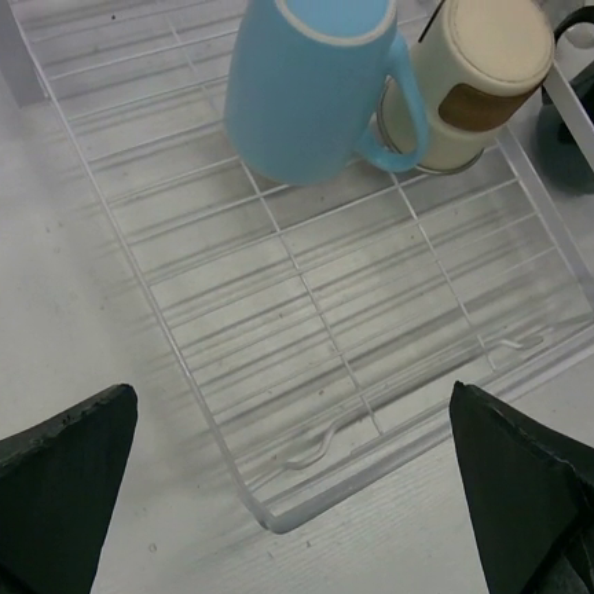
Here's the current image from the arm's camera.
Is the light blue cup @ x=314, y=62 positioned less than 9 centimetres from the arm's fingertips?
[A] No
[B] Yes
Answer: A
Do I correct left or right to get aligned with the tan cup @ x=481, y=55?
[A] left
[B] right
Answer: B
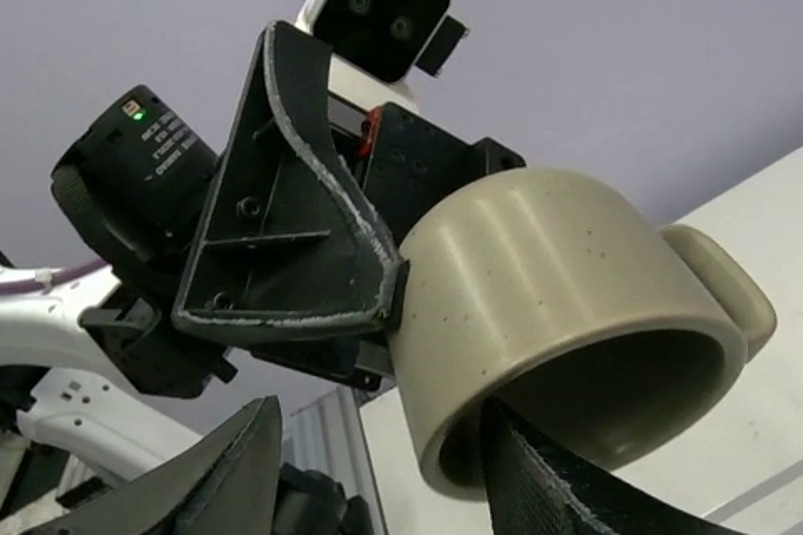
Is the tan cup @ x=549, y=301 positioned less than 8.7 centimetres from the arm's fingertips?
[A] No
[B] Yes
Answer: B
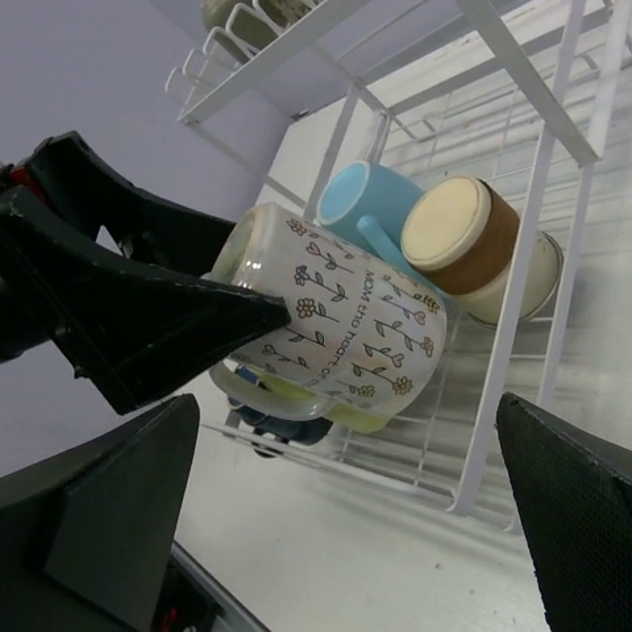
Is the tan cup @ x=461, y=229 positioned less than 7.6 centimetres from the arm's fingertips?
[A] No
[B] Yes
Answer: A
